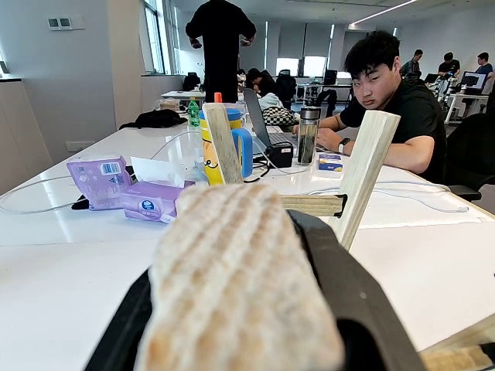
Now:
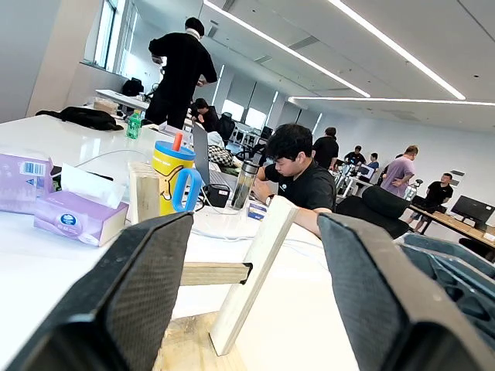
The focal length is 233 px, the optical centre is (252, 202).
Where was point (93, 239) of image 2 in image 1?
[172, 218]
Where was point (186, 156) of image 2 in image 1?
[231, 116]
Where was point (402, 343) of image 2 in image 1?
on the gripper
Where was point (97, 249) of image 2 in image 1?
[176, 226]
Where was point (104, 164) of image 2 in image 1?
[174, 154]
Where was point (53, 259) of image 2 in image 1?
[143, 240]
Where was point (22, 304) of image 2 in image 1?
[122, 281]
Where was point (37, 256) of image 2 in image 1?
[131, 240]
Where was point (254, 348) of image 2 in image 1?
hidden
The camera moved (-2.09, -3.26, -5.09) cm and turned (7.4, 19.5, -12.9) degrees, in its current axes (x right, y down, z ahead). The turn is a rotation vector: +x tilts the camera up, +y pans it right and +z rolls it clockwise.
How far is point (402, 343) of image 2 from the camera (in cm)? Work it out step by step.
Same point in image 1: it moves with the camera, so can't triangulate
Depth ≈ 5.0 cm
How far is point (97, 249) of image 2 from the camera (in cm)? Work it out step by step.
Same point in image 1: (176, 226)
Lens distortion: small
Corrected for the turn = (176, 226) rotated by (-7.4, -19.5, 12.9) degrees = (62, 233)
Parallax in x = 62 - 97 = -35 px
Pixels from centre = 62 - 252 = -190 px
Depth = (focal length × move right - pixels from centre × move ahead) / parallax = (233 × (-2.09) - (-190) × (-5.09)) / (-35) = (-486.97 - 967.1) / (-35) = -1454.07 / (-35) = 41.5 cm
